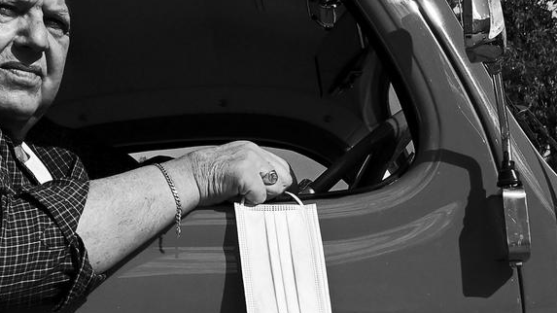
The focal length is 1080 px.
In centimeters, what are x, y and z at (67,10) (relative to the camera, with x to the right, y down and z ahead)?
(-42, -29, 211)

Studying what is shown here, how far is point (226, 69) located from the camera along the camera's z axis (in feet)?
10.3

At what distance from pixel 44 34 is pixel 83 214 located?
0.51 meters

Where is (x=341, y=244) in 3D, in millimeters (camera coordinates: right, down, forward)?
(99, 139, 1731)

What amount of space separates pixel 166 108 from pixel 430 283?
5.70 feet

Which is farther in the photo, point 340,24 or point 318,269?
point 340,24

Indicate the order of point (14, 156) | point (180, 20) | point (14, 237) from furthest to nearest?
point (180, 20), point (14, 156), point (14, 237)

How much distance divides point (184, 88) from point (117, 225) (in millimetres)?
1611

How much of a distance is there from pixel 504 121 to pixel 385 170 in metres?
0.33

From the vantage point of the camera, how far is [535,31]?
154 inches

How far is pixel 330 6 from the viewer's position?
91.3 inches

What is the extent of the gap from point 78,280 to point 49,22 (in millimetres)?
669

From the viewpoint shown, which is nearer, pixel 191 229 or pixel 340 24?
pixel 191 229

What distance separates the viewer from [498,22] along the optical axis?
1.69 metres

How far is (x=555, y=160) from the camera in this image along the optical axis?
2.38 metres

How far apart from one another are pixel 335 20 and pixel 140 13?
2.13 feet

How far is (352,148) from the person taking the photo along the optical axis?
7.36 ft

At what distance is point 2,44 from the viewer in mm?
1997

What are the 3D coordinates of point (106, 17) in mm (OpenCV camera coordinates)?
(-459, -373, 2841)

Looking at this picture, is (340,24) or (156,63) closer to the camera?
(340,24)

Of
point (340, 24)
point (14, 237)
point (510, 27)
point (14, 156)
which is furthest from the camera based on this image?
point (510, 27)

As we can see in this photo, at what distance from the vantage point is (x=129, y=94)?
3.28 meters

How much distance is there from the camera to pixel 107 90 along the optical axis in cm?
325
